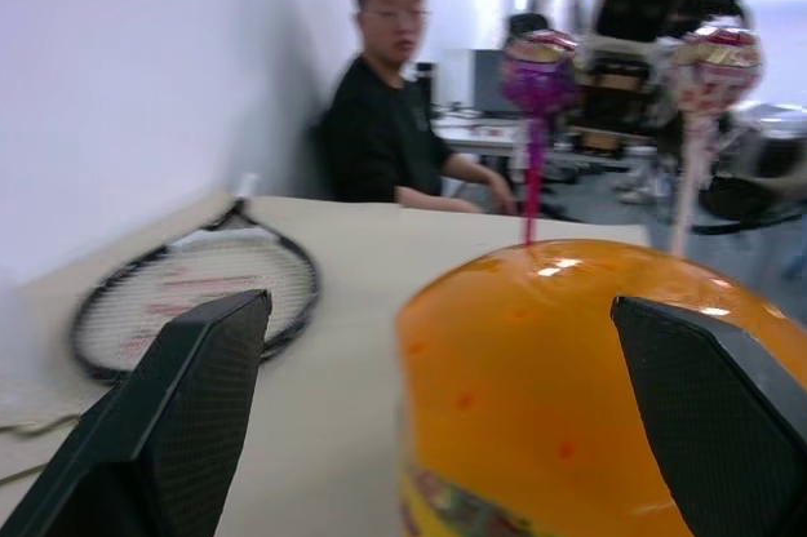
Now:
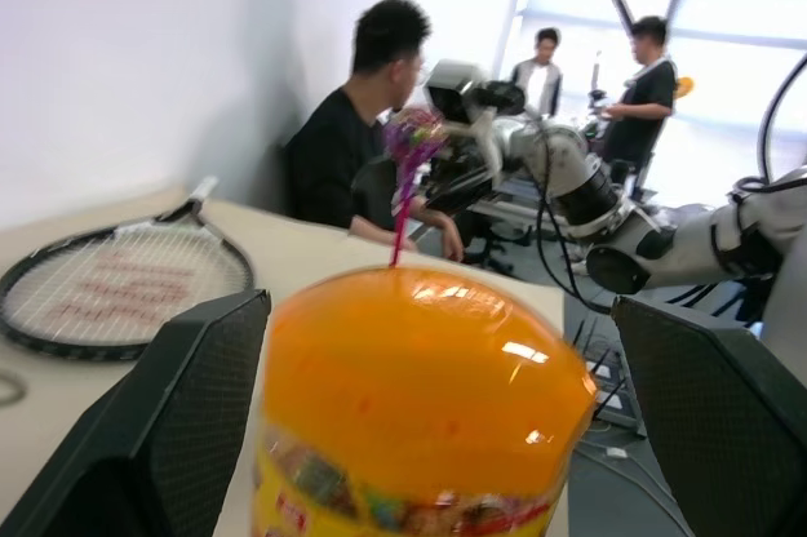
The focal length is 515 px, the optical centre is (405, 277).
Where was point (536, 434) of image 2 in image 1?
hidden
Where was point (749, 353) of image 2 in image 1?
on the gripper
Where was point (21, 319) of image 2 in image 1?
[101, 354]
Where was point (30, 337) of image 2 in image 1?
[115, 373]
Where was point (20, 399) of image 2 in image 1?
hidden
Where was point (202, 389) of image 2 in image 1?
on the gripper
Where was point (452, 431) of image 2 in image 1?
hidden
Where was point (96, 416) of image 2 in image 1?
on the gripper
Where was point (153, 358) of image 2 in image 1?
on the gripper
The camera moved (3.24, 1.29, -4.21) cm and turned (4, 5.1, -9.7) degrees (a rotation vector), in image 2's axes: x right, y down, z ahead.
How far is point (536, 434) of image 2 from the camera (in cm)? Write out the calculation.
Same point in image 1: hidden, so can't triangulate
Estimated depth ≈ 16.7 cm
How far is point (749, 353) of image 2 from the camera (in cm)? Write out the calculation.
Same point in image 1: it moves with the camera, so can't triangulate
Estimated depth ≈ 7.0 cm
